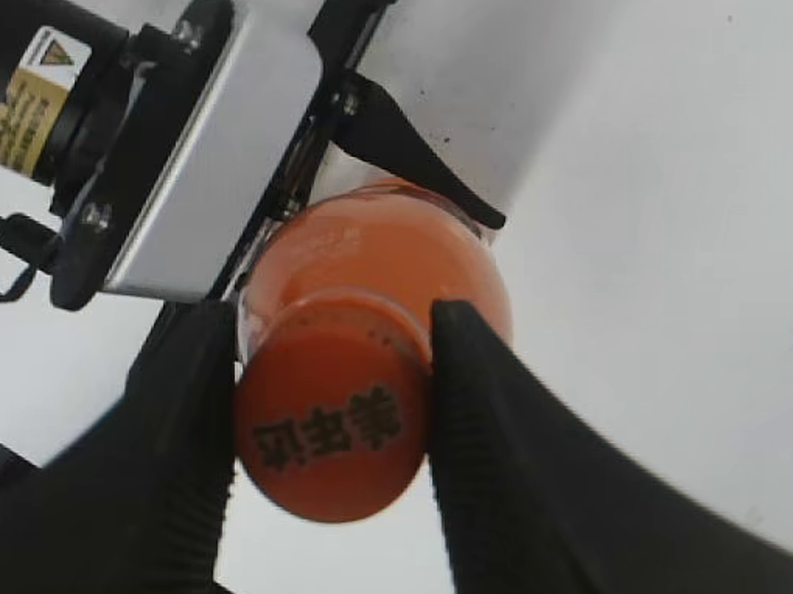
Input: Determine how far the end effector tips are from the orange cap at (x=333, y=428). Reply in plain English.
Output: Estimated at 1.6 cm.
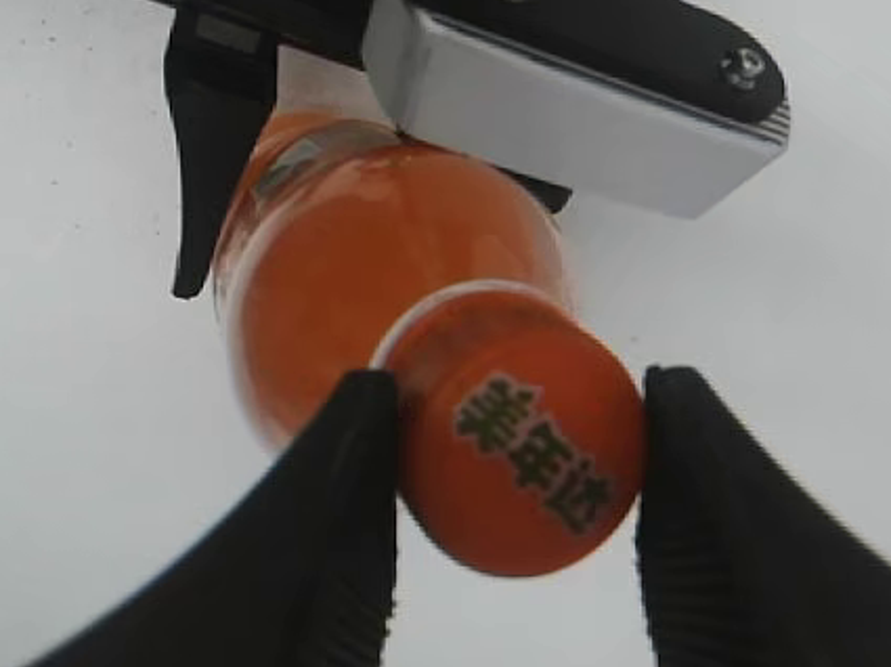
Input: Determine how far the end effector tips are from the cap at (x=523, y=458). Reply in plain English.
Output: Estimated at 1.3 cm.
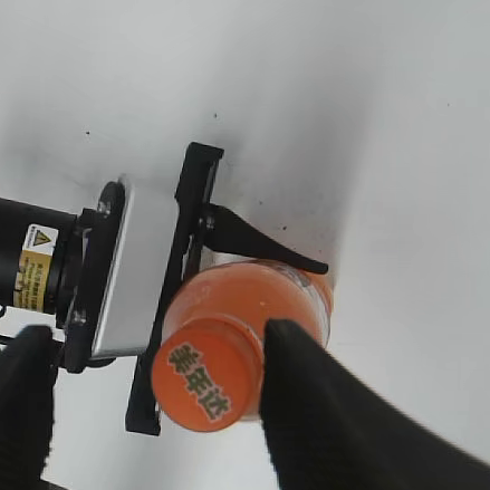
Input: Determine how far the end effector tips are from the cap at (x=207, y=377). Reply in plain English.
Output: Estimated at 3.4 cm.
